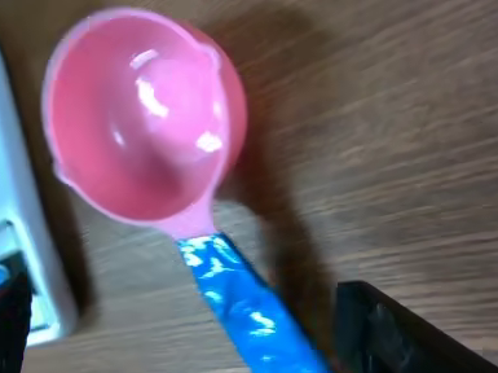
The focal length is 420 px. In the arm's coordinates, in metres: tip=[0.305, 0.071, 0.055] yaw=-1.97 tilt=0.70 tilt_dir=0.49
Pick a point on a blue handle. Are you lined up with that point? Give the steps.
Blue handle: at (245, 314)
Where the gripper would land if lowered straight down: (290, 244)
Gap right in the picture ≈ -0.007 m
Gap up in the picture ≈ -0.019 m
Picture right, in the arm's axes = (cos(yaw), sin(yaw)) = (cos(-1.97), sin(-1.97)) = (-0.389, -0.921)
Picture up, in the arm's axes = (-sin(yaw), cos(yaw)) = (0.921, -0.389)
Move = gap right · picture right + gap up · picture up = -0.007 · (-0.389, -0.921) + (-0.019) · (0.921, -0.389) = (-0.015, 0.014) m
Goal = tip + move = (0.305, 0.071) + (-0.015, 0.014) = (0.290, 0.085) m
Distance to move = √((-0.015)² + 0.014²) = 0.021 m
Lined up (within 0.02 m)? 0.021 ≥ 0.02, so no
